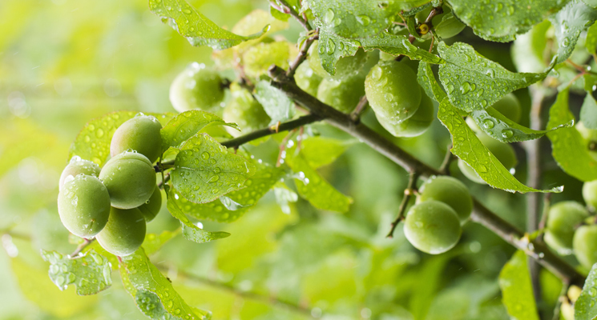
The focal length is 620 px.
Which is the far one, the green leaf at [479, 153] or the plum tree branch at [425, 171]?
the plum tree branch

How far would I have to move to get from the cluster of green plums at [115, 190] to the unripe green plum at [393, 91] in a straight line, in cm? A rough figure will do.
16 cm

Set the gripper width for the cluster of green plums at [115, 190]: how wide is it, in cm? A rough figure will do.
7 cm

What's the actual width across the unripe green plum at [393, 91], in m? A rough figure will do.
0.03 m

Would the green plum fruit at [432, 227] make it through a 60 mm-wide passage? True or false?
true

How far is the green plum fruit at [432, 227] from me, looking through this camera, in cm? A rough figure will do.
39 cm

